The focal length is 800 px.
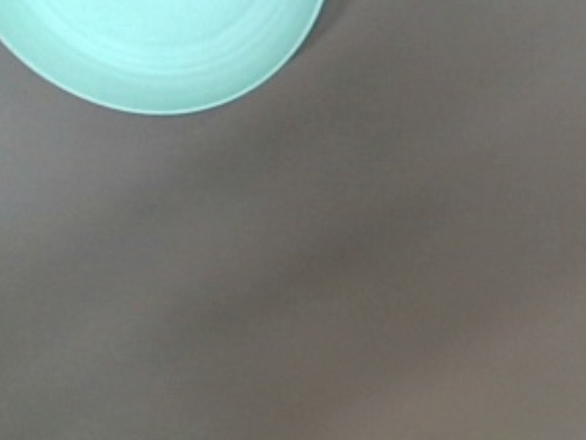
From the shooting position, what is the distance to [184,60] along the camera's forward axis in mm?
518

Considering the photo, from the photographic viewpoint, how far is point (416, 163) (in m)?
0.543

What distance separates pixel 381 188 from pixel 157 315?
200 mm

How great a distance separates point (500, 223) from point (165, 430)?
0.327 meters

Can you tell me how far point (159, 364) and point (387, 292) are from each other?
0.626 ft

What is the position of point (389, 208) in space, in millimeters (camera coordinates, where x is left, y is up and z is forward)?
(-69, 8, 560)

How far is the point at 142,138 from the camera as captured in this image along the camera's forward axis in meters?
0.556

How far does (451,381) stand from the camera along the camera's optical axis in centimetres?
62.5

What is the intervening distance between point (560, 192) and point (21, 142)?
37.2 centimetres

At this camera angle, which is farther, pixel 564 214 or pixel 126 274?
pixel 126 274

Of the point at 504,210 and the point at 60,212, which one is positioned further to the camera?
the point at 60,212

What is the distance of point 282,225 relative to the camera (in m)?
0.575

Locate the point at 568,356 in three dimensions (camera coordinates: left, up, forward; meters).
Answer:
(-0.217, -0.108, 0.603)

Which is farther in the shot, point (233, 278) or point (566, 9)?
point (233, 278)

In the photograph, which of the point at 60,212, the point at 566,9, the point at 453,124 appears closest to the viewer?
the point at 566,9

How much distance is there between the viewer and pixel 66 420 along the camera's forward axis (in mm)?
679

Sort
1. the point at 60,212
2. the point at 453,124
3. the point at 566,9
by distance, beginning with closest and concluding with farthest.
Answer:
the point at 566,9
the point at 453,124
the point at 60,212

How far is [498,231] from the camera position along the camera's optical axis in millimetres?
560

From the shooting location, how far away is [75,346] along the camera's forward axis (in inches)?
25.27

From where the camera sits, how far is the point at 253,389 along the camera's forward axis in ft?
2.118

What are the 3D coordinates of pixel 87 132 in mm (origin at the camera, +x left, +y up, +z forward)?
(136, 59, 558)

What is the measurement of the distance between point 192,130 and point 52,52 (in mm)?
98

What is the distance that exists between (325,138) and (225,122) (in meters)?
0.068
